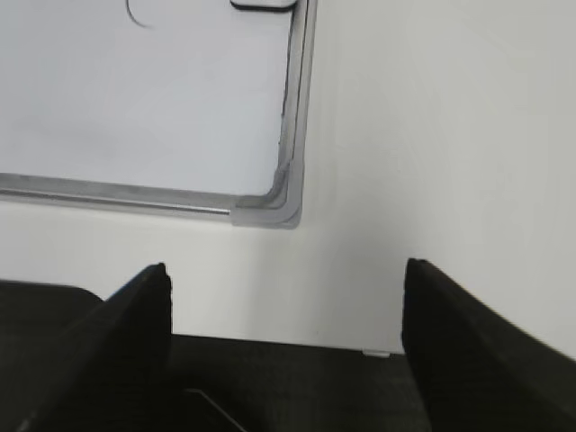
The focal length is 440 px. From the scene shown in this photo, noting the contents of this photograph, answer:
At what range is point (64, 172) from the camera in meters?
0.315

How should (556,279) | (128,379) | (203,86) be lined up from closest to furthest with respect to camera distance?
1. (128,379)
2. (556,279)
3. (203,86)

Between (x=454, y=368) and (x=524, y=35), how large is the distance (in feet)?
1.125

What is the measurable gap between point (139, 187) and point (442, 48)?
0.253 meters

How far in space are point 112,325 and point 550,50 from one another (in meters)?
0.379

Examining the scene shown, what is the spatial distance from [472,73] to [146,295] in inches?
12.65

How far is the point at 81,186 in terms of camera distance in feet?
1.013

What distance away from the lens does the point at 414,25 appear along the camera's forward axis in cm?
35.5

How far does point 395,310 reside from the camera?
11.46 inches

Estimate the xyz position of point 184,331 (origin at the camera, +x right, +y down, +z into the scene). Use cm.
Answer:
(-6.9, 8.6, 28.9)

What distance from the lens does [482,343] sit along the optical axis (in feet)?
0.261

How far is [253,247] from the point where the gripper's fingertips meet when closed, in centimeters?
18.6

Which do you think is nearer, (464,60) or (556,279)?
(556,279)

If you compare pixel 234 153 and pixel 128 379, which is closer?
pixel 128 379

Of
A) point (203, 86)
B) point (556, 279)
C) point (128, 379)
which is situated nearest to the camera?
point (128, 379)

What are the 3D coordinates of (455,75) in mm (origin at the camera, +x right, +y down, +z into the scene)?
(128, -96, 342)

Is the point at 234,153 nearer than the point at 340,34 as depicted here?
Yes

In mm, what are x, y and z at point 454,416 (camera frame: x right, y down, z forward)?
(34, 44, 91)

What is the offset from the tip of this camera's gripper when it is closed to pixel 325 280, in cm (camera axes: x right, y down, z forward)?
(2.5, 2.9, 17.7)

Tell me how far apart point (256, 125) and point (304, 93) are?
4.4 centimetres

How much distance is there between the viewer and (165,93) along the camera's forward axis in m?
0.333

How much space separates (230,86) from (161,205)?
10.4cm

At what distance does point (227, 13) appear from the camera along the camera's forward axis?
35.3cm

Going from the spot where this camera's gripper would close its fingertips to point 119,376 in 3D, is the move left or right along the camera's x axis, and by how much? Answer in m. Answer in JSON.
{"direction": "left", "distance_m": 0.032}

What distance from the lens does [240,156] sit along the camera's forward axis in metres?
0.315

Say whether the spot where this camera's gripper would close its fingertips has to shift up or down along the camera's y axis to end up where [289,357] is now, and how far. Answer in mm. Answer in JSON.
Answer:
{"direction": "down", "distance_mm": 79}

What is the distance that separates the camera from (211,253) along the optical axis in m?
0.305
